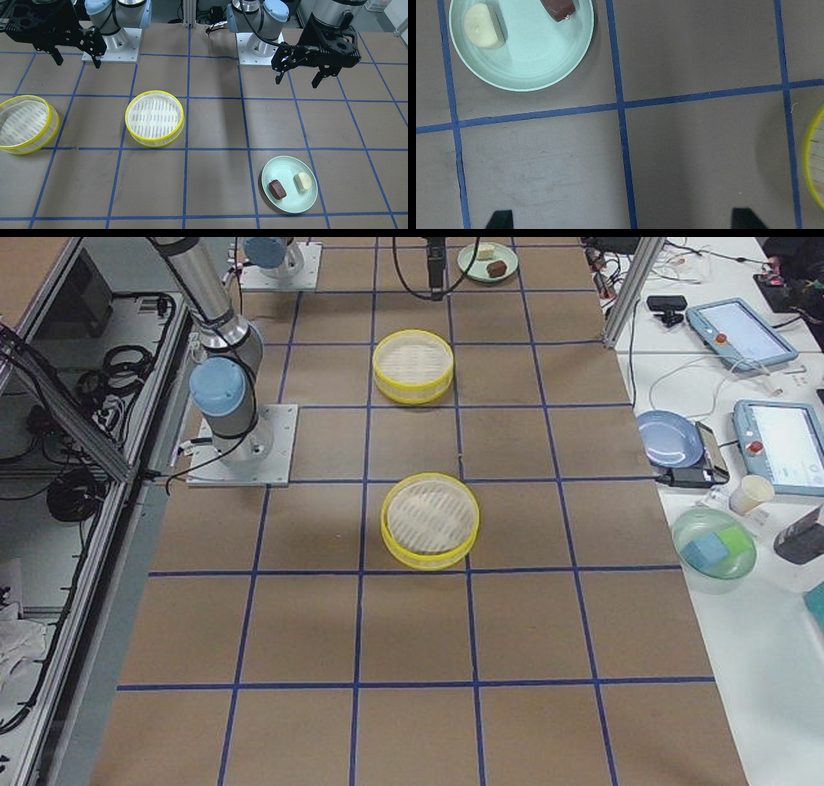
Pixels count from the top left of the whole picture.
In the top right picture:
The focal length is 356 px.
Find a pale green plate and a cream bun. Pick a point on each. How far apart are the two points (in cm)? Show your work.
Pale green plate: at (529, 65), depth ~ 51.4 cm
Cream bun: at (484, 25), depth ~ 47.8 cm
Offset in the image plane ~ 7.4 cm
Depth offset = 51.4 - 47.8 = 3.6 cm
Straight-line distance = sqrt(offset in the image plane**2 + depth offset**2) = sqrt(7.4**2 + 3.6**2) = 8.2 cm
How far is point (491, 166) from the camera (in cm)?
51.9
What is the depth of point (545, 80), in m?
0.503
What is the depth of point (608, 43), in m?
0.518
